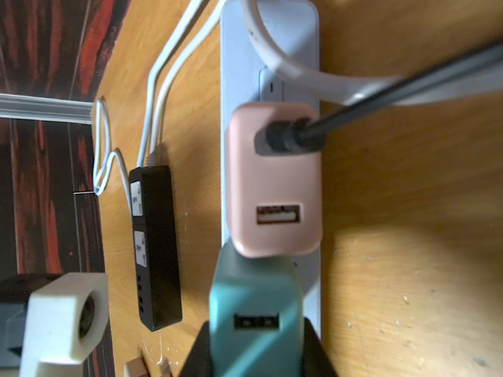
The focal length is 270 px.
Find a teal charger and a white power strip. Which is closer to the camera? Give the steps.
Teal charger: at (262, 312), depth ≈ 7.2 cm
White power strip: at (260, 87), depth ≈ 11.6 cm
Comparison: 7.2 < 11.6
Closer to the camera: teal charger
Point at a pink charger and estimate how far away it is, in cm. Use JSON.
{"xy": [273, 185], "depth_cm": 7.6}
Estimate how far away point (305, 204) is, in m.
0.076
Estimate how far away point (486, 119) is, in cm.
8.8
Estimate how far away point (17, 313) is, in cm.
11.0
